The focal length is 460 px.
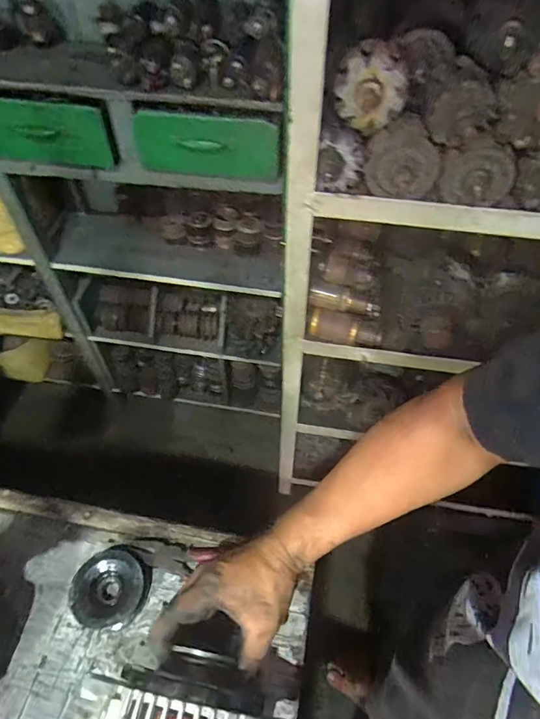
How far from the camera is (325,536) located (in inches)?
17.91

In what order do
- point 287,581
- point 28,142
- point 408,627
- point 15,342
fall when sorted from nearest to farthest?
point 287,581, point 28,142, point 408,627, point 15,342

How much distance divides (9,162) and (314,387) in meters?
0.834

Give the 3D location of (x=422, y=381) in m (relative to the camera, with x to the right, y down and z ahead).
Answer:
(0.383, 0.056, 1.145)

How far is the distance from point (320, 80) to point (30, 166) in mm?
669

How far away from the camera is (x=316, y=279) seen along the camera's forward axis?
885 mm

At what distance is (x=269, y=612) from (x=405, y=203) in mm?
527

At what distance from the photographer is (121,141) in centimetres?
86.6

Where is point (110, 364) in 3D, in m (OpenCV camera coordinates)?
(-0.554, 0.017, 1.586)

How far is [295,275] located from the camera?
0.775m

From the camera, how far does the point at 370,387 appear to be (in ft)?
3.726

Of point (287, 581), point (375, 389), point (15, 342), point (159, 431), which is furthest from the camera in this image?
point (159, 431)

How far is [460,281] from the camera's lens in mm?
822

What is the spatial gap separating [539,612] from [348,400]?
864 millimetres

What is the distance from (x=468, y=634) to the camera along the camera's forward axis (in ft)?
1.092

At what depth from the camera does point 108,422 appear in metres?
1.705

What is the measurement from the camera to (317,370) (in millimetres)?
1132

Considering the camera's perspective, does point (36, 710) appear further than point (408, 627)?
No

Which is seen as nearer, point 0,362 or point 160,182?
point 160,182

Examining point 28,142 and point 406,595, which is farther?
point 406,595

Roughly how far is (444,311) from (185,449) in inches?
47.34

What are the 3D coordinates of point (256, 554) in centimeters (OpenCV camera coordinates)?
(-1.3, 19.7, 45.8)

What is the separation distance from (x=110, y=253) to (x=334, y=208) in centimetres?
84.8
